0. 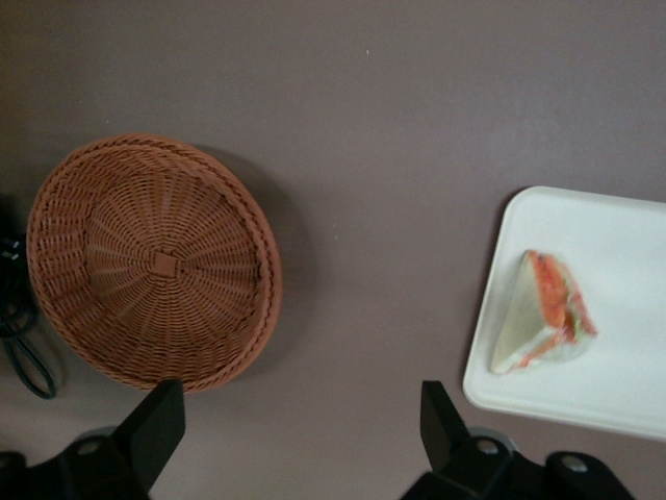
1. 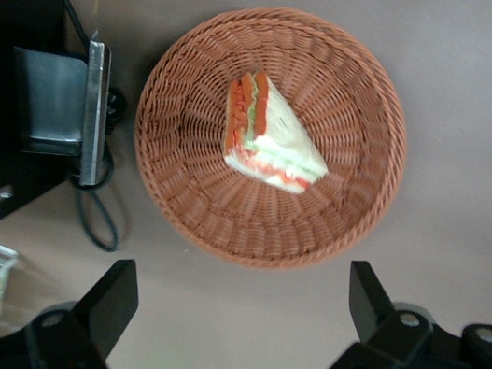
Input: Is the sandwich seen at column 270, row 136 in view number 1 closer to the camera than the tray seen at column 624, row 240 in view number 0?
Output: Yes.
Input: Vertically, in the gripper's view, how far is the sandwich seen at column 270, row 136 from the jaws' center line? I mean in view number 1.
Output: 1.5in up.
